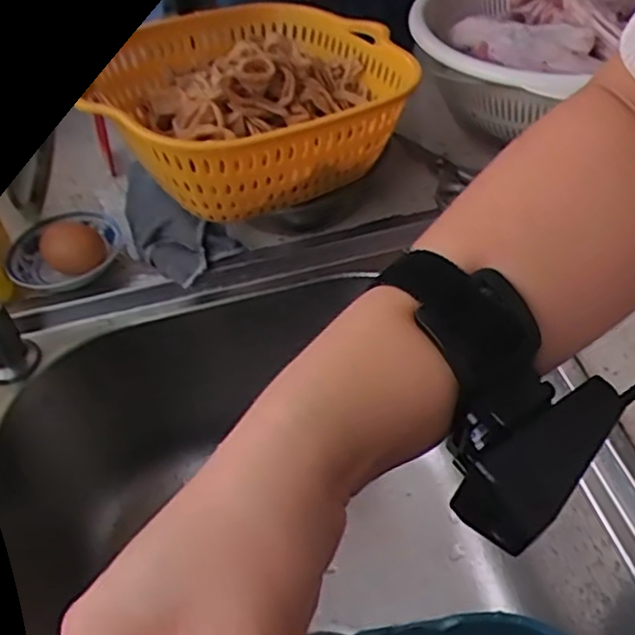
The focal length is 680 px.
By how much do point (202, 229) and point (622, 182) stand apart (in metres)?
0.37

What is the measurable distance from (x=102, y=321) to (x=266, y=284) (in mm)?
137

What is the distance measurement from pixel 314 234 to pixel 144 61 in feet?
0.69

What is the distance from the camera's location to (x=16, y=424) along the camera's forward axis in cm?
50.7

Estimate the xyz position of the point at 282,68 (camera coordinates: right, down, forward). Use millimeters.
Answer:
(-27, -189, 516)

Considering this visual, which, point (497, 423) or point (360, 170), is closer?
point (497, 423)

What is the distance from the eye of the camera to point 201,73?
0.54 metres

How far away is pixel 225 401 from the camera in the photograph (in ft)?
2.13

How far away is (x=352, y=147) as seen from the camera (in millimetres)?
486

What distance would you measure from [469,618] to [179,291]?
0.33m

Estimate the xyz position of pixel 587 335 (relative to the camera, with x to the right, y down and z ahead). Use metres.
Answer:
(0.104, 0.007, 0.262)

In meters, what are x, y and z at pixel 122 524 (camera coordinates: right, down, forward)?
(-0.176, 0.187, 0.614)

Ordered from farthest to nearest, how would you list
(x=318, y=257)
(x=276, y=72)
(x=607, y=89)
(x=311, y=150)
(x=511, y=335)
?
(x=318, y=257) > (x=276, y=72) > (x=311, y=150) > (x=607, y=89) > (x=511, y=335)

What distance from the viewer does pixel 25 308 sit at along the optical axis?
0.55 meters

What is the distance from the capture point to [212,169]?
0.44 m

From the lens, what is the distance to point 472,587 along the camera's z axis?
578 millimetres

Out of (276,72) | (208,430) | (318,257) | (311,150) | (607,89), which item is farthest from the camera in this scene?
(208,430)

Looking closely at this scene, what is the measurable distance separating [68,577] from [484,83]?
0.53m

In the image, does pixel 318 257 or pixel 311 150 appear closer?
pixel 311 150

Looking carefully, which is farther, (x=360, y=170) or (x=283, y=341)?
(x=283, y=341)

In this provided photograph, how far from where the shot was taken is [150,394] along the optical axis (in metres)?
0.61

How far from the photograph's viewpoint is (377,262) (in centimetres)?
56.6

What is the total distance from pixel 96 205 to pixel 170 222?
0.559 feet
